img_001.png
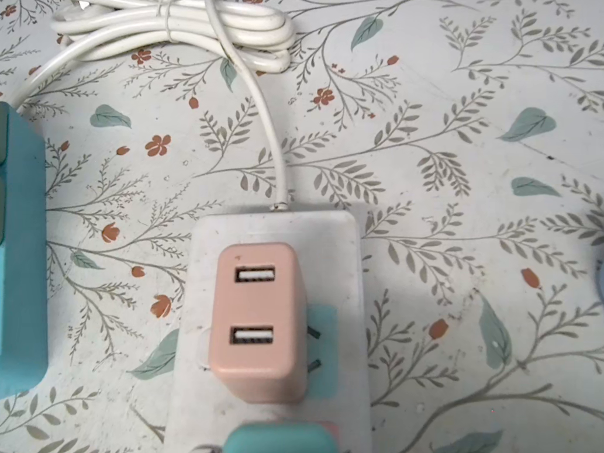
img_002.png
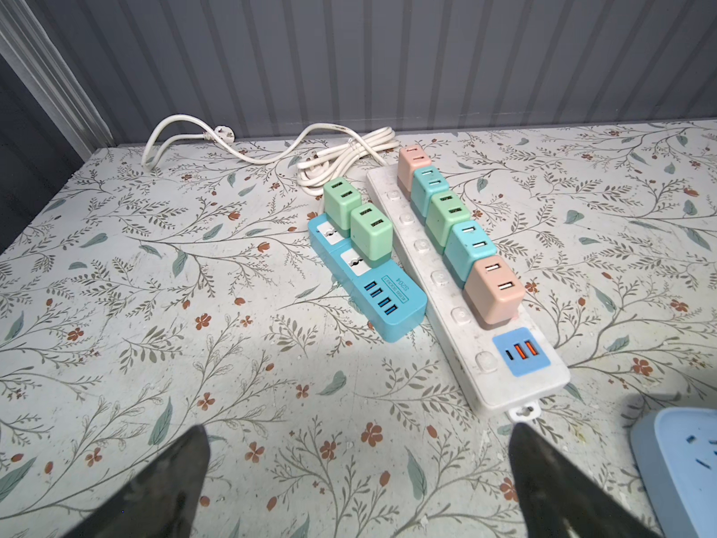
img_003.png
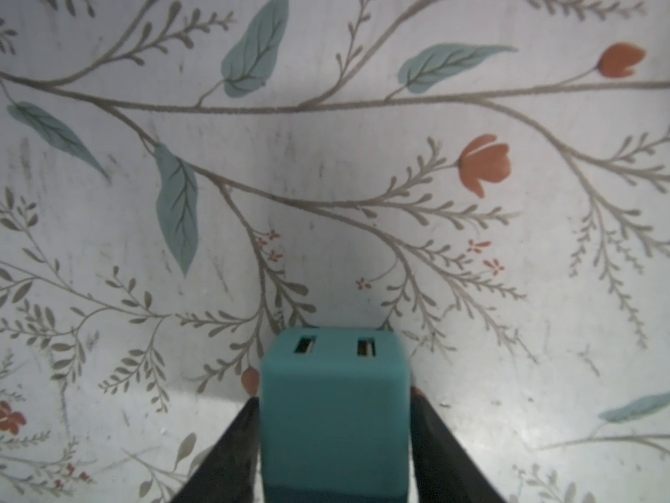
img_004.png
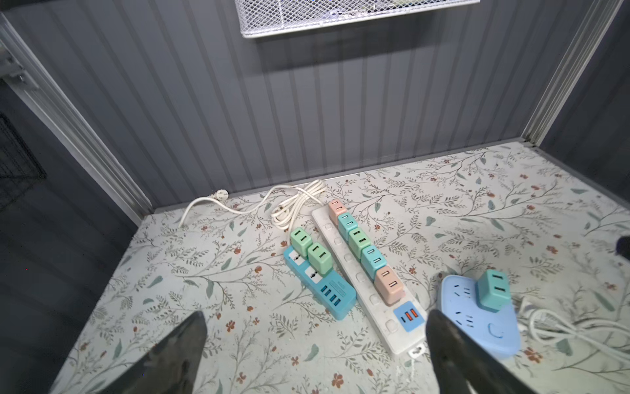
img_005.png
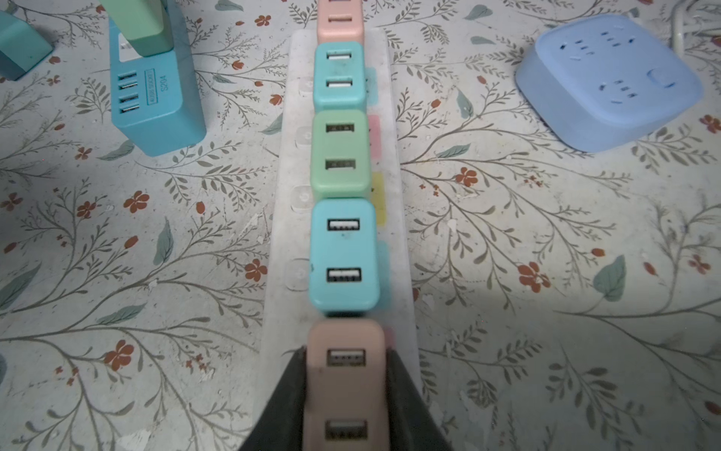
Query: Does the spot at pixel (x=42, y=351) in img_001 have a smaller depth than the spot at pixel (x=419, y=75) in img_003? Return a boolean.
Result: False
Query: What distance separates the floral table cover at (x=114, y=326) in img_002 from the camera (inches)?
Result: 12.2
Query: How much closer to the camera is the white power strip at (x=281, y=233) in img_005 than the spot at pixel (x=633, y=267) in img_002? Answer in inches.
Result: 7.3
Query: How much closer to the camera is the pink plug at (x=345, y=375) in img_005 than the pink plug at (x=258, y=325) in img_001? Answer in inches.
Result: 1.3
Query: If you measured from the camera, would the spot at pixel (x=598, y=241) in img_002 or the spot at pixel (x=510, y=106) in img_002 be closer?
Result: spot at pixel (x=598, y=241) in img_002
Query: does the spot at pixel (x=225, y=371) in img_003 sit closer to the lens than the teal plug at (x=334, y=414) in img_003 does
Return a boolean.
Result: False
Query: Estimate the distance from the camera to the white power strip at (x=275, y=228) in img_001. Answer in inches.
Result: 7.0
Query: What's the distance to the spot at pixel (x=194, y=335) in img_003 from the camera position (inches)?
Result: 4.0
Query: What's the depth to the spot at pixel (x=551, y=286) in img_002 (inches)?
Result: 12.6
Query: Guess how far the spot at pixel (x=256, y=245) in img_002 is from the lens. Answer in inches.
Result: 14.6
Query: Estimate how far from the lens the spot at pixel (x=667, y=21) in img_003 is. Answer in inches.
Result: 2.9
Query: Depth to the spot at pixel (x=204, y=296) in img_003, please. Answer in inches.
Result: 3.9
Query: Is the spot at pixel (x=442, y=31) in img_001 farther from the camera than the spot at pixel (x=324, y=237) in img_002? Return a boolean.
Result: False
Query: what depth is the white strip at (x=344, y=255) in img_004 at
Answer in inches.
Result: 16.8
